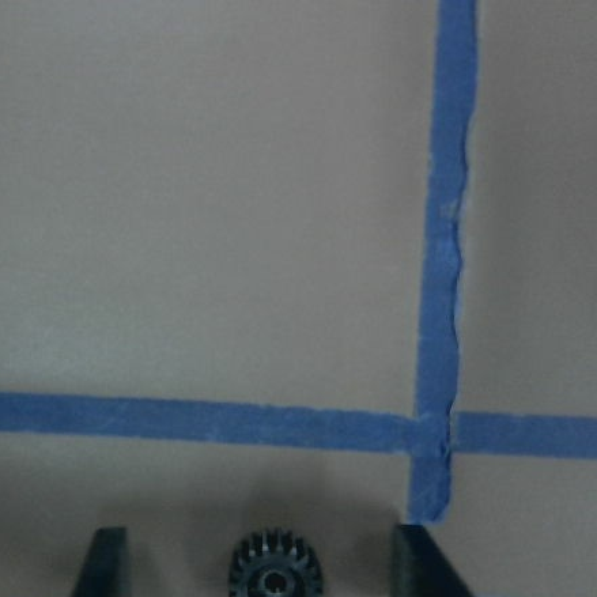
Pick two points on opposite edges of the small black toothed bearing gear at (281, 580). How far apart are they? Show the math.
Actual size ≈ 2.2 cm
Opposite edges: (229, 580), (321, 580)
Size in pixels = 321 - 229 = 92 px
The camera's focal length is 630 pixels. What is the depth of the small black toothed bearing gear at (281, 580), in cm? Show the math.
Distance = focal length × actual size / size in pixels = 630 × 2.2 / 92 = 15.1 cm
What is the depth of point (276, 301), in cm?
15.1
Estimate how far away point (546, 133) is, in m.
0.14
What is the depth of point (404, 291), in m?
0.15
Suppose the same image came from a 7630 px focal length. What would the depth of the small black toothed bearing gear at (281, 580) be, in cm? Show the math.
Distance = focal length × actual size / size in pixels = 7630 × 2.2 / 92 = 182.5 cm
